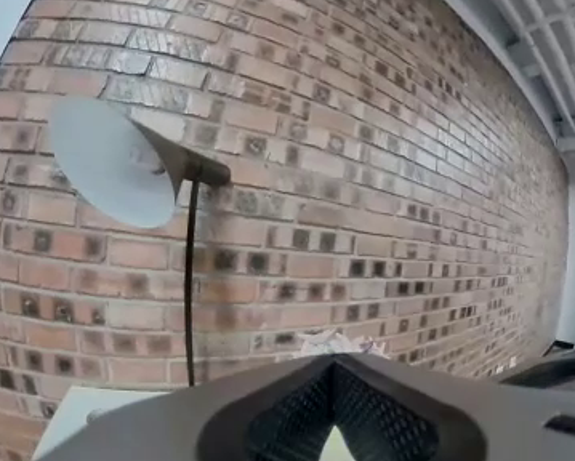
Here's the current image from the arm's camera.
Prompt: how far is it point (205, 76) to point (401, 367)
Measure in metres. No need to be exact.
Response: 0.57 m

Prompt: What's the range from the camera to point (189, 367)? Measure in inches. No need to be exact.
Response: 15 in

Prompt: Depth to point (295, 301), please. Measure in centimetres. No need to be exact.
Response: 54 cm

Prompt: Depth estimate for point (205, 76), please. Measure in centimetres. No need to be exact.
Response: 45 cm

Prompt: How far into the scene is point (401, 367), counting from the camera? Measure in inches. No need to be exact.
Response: 3 in

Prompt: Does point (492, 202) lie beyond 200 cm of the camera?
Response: No

